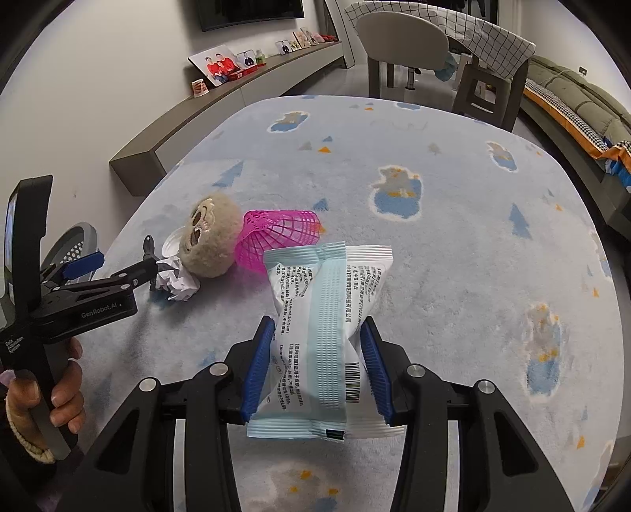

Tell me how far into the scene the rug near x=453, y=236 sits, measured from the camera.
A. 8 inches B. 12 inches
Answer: A
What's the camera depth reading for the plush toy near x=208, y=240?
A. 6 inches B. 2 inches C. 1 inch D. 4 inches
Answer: A
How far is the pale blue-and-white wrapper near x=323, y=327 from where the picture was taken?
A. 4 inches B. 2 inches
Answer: A
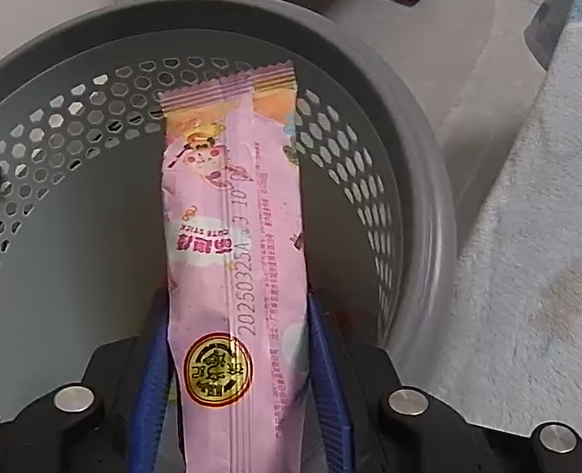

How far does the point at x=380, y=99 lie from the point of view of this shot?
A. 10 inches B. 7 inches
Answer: B
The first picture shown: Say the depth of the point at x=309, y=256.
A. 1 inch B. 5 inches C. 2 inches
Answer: B
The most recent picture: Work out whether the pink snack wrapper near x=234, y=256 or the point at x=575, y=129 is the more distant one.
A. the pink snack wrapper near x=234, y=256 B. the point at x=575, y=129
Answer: B
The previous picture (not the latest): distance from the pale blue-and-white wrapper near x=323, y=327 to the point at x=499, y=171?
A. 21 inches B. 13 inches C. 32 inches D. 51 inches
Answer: B
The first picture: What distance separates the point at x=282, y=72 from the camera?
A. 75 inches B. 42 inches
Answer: B
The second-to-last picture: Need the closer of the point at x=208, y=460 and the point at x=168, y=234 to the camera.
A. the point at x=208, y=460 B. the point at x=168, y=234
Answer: A
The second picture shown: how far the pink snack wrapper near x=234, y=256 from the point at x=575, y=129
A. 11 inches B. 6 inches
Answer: B
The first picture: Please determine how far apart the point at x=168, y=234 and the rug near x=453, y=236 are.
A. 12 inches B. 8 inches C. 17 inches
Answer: A
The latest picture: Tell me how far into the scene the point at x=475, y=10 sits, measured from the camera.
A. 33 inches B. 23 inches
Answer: A
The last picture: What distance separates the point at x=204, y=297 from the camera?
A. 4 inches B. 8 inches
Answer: A
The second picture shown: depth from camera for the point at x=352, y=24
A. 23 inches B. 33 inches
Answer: B
